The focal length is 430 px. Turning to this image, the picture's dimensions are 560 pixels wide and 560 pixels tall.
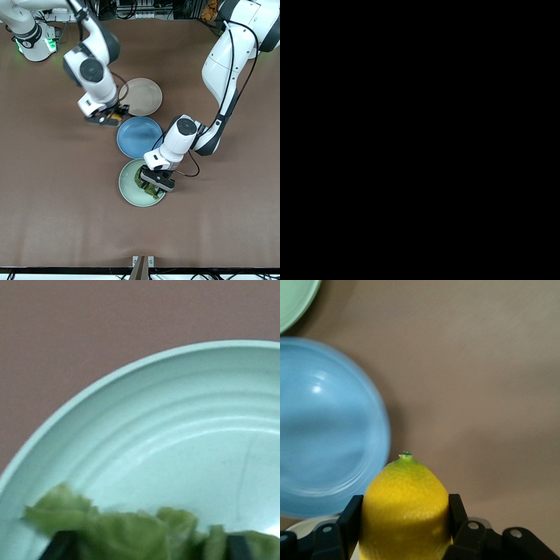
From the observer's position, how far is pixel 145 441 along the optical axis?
0.573 ft

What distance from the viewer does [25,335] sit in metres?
0.200

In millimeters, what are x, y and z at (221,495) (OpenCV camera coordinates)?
(32, 30, 168)

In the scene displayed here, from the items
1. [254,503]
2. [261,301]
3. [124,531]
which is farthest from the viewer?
[261,301]

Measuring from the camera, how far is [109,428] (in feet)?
0.562

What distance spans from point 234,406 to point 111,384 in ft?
0.172

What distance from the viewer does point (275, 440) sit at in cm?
17.6

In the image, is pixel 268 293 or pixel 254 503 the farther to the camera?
pixel 268 293

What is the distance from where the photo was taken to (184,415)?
178 millimetres

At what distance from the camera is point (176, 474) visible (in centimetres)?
17.1

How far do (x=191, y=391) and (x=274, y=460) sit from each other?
0.044m

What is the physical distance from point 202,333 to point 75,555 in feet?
0.376

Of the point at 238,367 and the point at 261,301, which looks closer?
the point at 238,367

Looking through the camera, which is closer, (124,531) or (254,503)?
(124,531)

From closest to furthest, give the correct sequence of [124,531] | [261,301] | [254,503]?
[124,531], [254,503], [261,301]

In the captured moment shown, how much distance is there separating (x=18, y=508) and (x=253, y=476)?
0.296 feet

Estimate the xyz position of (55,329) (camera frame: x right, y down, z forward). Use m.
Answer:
(-0.039, -0.042, 0.202)

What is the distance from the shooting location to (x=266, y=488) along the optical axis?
0.169m

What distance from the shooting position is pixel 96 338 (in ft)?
0.657

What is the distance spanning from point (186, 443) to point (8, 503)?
0.071m

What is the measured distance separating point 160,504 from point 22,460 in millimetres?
54

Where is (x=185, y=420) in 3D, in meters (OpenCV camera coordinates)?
(0.019, 0.000, 0.178)

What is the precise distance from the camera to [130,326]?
20.3 cm
